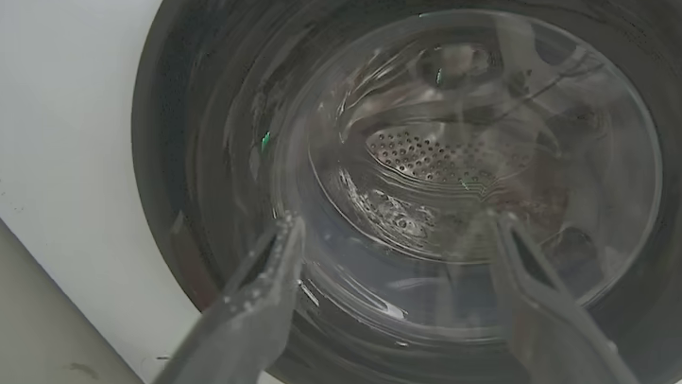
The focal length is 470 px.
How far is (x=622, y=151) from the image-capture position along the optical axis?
1.041ft

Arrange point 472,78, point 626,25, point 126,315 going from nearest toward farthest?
1. point 626,25
2. point 472,78
3. point 126,315

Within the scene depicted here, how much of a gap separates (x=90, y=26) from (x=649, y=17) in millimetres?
387

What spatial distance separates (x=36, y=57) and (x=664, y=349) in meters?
0.563

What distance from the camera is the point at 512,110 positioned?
35.9 cm

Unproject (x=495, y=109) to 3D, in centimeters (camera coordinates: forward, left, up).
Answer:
(36.3, -12.5, 6.7)

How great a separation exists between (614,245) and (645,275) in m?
0.033

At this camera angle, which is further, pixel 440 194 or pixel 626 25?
pixel 440 194

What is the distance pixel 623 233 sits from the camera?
1.126 feet

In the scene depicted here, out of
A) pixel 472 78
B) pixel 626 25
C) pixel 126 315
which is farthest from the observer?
pixel 126 315

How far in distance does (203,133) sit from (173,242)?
0.109 metres

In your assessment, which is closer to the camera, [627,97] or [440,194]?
[627,97]

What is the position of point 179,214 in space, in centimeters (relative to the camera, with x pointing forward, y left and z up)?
(40.6, 13.2, -1.8)

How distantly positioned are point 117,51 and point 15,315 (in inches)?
13.16

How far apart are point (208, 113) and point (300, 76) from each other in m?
0.074

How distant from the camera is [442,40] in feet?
1.052

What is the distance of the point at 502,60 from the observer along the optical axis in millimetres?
328

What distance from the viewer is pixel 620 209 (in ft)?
1.117

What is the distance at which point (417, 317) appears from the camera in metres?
0.451

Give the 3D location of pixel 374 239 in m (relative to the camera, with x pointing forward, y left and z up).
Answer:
(0.456, -0.034, -0.047)

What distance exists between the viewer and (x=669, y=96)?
0.268 meters

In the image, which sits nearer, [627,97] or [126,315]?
[627,97]

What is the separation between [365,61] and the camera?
0.342 metres
